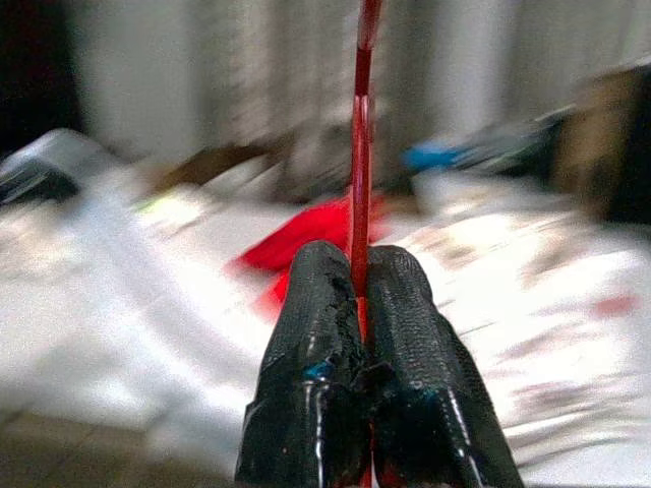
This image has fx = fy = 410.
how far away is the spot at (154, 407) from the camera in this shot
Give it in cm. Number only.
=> 35
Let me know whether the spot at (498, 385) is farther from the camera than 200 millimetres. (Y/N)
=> Y
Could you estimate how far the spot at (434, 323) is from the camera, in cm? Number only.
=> 7
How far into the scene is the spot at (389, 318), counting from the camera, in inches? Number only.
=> 3
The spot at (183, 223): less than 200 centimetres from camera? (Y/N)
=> Y
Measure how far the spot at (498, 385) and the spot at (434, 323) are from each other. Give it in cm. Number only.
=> 31
